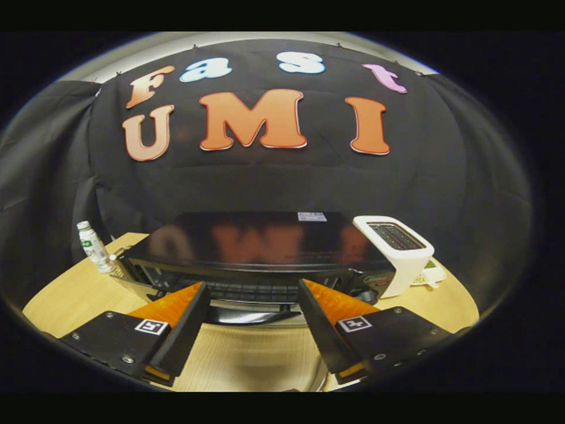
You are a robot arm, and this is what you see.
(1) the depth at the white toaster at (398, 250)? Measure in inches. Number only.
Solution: 10.8
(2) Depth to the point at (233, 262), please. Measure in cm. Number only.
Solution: 19.6
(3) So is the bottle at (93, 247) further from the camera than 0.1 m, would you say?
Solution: yep
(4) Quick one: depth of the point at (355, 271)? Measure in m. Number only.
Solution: 0.183
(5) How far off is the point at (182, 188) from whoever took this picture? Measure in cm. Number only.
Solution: 70.0
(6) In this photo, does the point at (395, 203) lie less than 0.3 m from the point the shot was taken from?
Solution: nope
